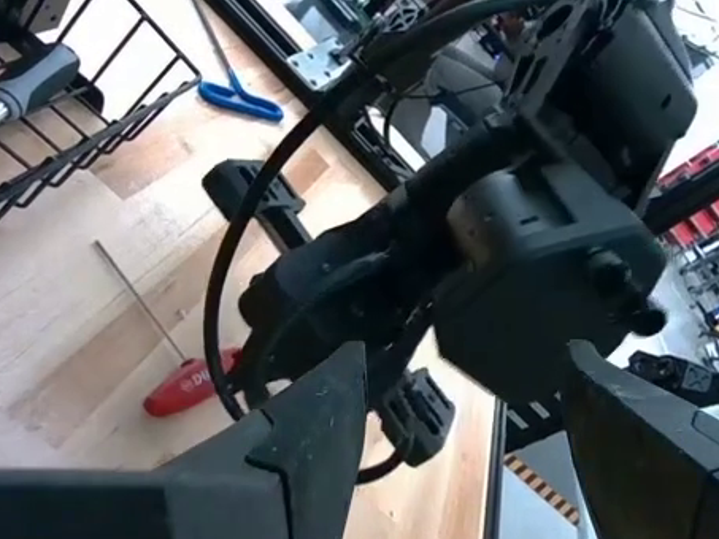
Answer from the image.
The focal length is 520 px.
Of the spot at pixel (713,403) and the red-handled screwdriver @ (196,384), the camera is farther from the spot at pixel (713,403).
Of the spot at pixel (113,365) and the spot at pixel (211,29), the camera is farther from the spot at pixel (211,29).
Of the spot at pixel (542,382) and the spot at pixel (124,172), the camera is farther from the spot at pixel (124,172).
Of the spot at pixel (630,16) and the spot at pixel (118,449), the camera is farther from the spot at pixel (118,449).
From the spot at pixel (118,449) to the red-handled screwdriver @ (196,384) it is 5.4 centimetres.
Measured in 3D, the distance from the spot at pixel (542,382) to the spot at pixel (630,16) is 14.3 centimetres.
In the real scene, the spot at pixel (713,403) and the spot at pixel (211,29) are separated by 81.1 centimetres, point to point.
